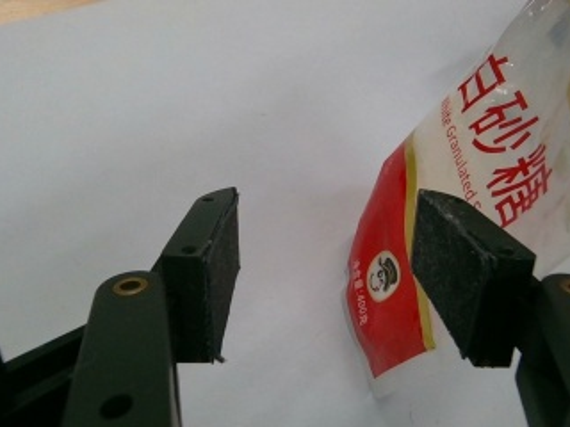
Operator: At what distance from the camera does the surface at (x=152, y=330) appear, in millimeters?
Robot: 62 mm
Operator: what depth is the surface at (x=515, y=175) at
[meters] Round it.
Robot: 0.12 m
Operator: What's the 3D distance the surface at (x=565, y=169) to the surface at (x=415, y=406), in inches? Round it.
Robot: 5 in
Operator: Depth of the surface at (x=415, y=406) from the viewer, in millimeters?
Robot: 177 mm
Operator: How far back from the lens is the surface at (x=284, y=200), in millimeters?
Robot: 226 mm
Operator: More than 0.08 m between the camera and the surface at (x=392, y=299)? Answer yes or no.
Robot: yes
